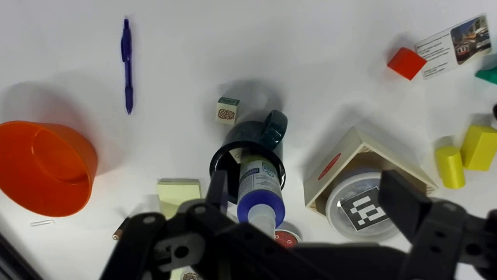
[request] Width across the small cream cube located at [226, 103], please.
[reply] Probably around 1.2 inches.
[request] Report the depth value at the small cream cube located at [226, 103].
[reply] Estimated at 16.1 inches.
